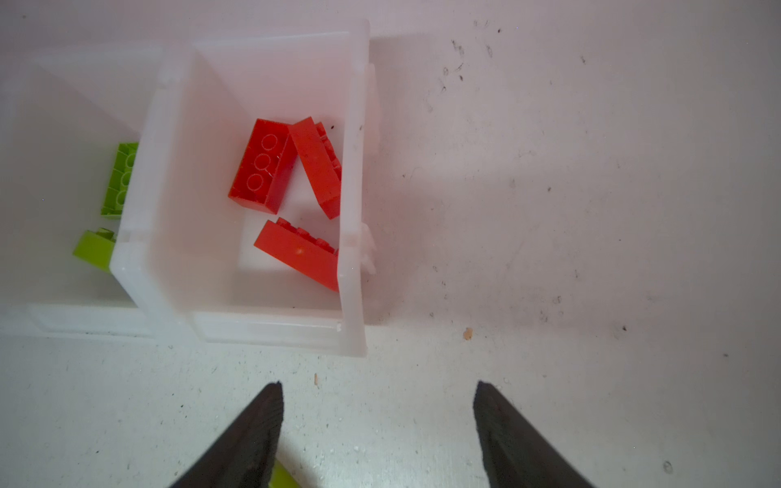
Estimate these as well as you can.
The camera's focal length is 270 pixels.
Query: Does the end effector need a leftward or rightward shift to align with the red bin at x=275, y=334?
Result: left
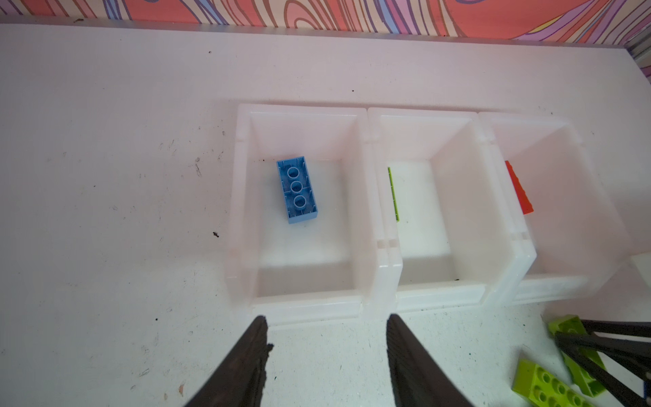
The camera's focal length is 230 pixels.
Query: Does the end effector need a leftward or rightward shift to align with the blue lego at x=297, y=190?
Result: left
